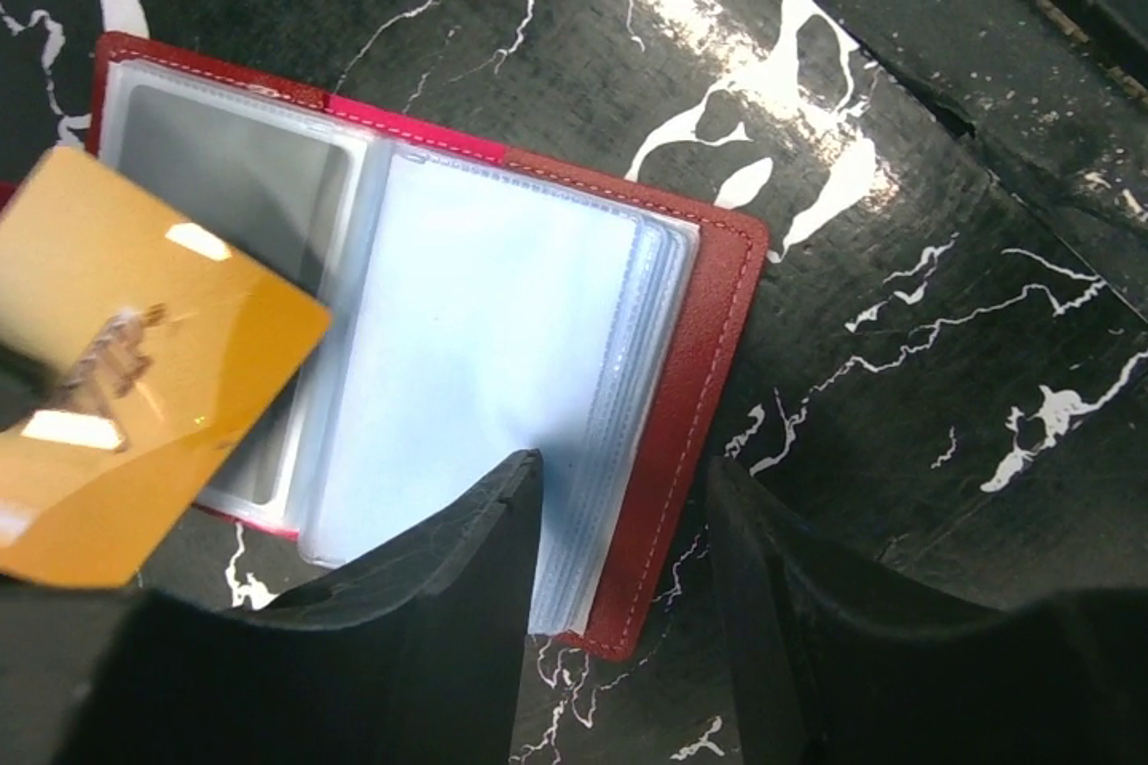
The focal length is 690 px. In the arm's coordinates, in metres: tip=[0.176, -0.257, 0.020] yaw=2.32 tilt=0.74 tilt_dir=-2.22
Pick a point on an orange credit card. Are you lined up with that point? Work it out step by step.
Orange credit card: pixel (168, 333)
Going straight down, the gripper lands at: (622, 467)
Gap right in the image ≈ -0.087 m
Gap up in the image ≈ 0.031 m
Image right, in the arm's axes = (cos(yaw), sin(yaw)) = (cos(2.32), sin(2.32)) = (-0.681, 0.732)
Image up, in the arm's axes = (-sin(yaw), cos(yaw)) = (-0.732, -0.681)
Move = gap right × image right + gap up × image up = -0.087 × (-0.681, 0.732) + 0.031 × (-0.732, -0.681) = (0.037, -0.085) m
New position = tip + move = (0.176, -0.257) + (0.037, -0.085) = (0.213, -0.342) m
Length of the move = √(0.037² + (-0.085)²) = 0.093 m
Lined up (within 0.02 m)? 0.093 ≥ 0.02, so no
